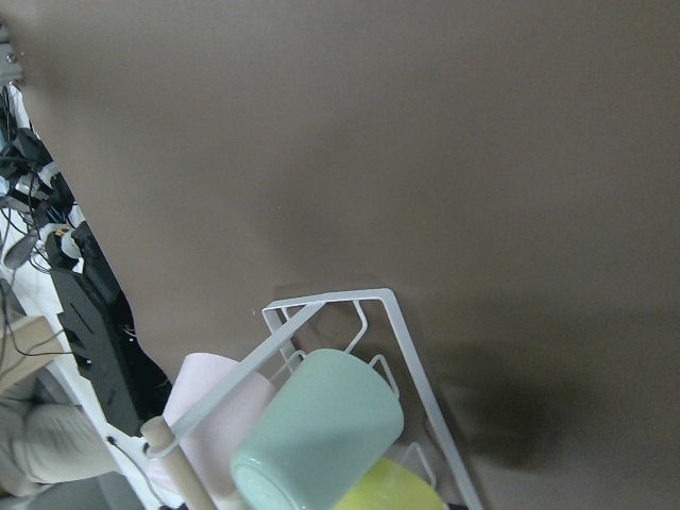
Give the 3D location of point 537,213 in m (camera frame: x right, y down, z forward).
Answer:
(0.116, -0.026, 0.291)

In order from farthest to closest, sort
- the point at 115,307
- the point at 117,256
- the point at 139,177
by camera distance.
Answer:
the point at 115,307, the point at 117,256, the point at 139,177

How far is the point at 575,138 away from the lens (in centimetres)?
25.5

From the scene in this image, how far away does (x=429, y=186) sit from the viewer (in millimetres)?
318

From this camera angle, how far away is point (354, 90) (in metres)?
0.305

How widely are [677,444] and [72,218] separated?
752mm

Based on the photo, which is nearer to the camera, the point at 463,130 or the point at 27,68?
the point at 463,130

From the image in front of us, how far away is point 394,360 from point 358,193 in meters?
0.169

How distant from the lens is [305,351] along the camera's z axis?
513mm

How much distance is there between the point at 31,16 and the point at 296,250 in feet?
1.009

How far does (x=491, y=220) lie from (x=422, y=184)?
4.9cm

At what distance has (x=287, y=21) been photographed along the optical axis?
0.990ft

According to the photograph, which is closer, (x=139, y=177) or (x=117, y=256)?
(x=139, y=177)

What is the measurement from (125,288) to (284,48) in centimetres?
45.5

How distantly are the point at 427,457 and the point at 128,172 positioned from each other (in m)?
0.416

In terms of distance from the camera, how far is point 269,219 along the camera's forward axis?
16.52 inches

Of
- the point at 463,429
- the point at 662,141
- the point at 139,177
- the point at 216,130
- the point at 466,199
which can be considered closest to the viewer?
the point at 662,141

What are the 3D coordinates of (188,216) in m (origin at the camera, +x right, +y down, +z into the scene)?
(-0.147, -0.040, 0.478)

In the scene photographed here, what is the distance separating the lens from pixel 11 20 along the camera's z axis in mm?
444

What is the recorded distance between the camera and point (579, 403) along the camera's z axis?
0.362m

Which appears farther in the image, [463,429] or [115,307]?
[115,307]

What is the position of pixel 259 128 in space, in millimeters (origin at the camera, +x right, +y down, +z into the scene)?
(-59, -96, 364)

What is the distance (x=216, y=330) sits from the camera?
23.06 inches
